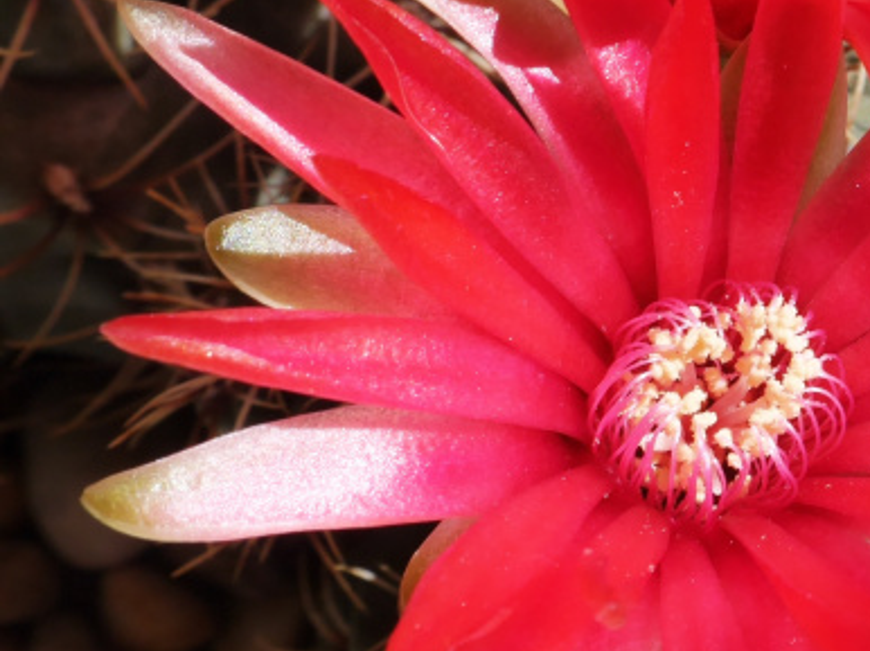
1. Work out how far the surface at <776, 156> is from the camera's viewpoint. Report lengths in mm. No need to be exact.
Around 116 mm
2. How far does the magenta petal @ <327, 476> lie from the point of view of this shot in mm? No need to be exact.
Around 107 mm
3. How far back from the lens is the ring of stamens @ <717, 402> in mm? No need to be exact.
Around 120 mm
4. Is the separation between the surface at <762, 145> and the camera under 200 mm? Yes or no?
Yes
